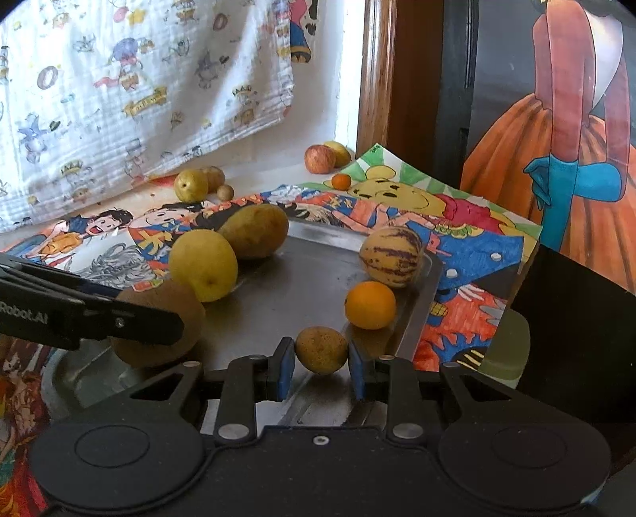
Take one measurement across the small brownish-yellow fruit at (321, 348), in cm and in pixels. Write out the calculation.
Actual size: about 2.3 cm
Opposite edges: (321, 327), (321, 374)
Size in pixels = 374 - 327 = 47 px
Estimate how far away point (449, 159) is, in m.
0.680
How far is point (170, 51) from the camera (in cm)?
30.0
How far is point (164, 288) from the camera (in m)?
0.159
